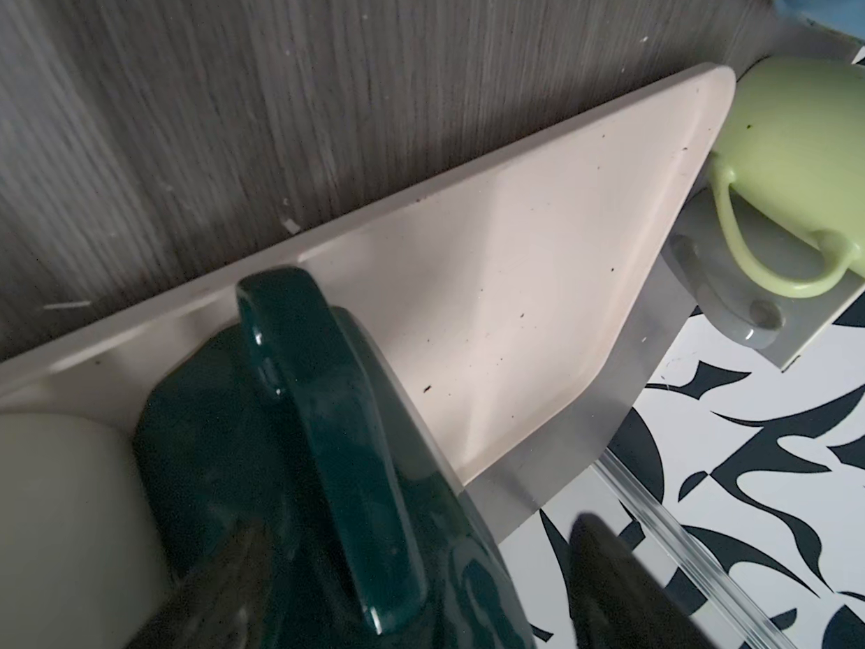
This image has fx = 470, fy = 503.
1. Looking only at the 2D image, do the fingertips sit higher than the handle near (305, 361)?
No
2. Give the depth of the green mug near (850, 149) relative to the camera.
21.6 centimeters
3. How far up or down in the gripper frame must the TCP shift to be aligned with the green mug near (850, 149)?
Up by 3.9 centimeters
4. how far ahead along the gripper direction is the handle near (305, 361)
2.1 centimeters
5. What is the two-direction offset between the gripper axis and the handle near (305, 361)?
Left by 2.2 centimeters and up by 2.7 centimeters
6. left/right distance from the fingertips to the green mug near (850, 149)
Right by 20.4 centimeters
